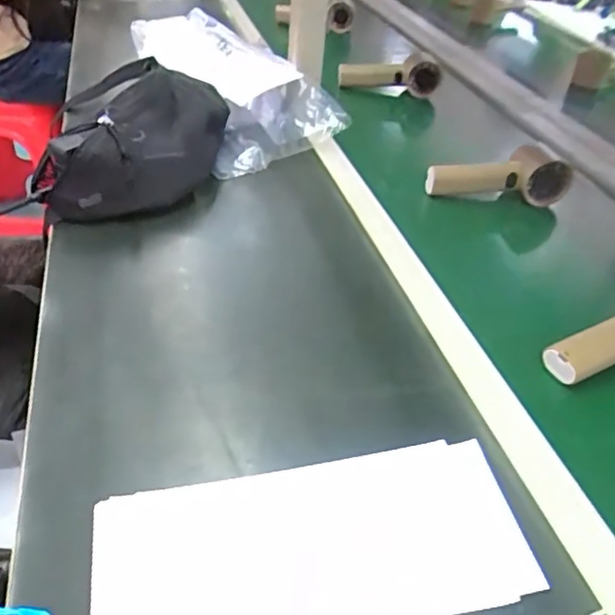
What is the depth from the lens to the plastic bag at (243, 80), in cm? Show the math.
Edge pixels: (193, 9), (287, 157)
Actual size parallel to the image plane ≈ 24.0 cm
Size in the image = √((287 − 193)² + (157 − 9)²) = 175 px
Focal length ≈ 590 px
Distance = focal length × actual size ÷ size in the image = 590 × 24.0 ÷ 175 = 80.9 cm
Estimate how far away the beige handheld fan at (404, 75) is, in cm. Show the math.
Edge pixels: (337, 75), (442, 75)
Actual size parallel to the image plane ≈ 17.0 cm
Size in the image = 442 − 337 = 105 px
Distance = focal length × actual size ÷ size in the image = 590 × 17.0 ÷ 105 = 95.5 cm
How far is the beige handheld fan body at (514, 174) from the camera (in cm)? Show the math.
Edge pixels: (428, 168), (572, 183)
Actual size parallel to the image plane ≈ 17.0 cm
Size in the image = √((572 − 428)² + (183 − 168)²) = 145 px
Distance = focal length × actual size ÷ size in the image = 590 × 17.0 ÷ 145 = 69.2 cm
